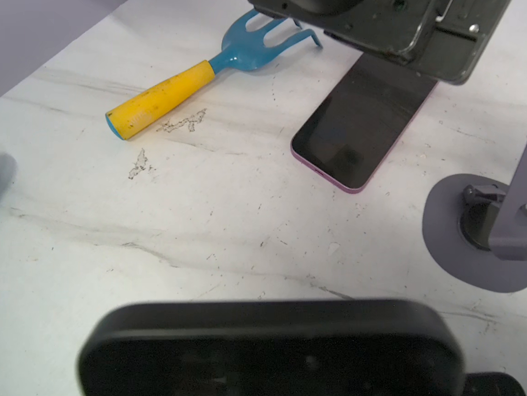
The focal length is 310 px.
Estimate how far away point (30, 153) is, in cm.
28.2
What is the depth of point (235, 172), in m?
0.26
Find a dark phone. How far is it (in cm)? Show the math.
Position in the image: (355, 126)
Edge pixels: (330, 93), (396, 141)
Apparent size = √((396 - 330)² + (141 - 93)²) = 82 px
Real size ≈ 7.0 cm
Distance from the camera = focal length × real size / apparent size = 310 × 7.0 / 82 = 26.5 cm
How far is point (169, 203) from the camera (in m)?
0.25
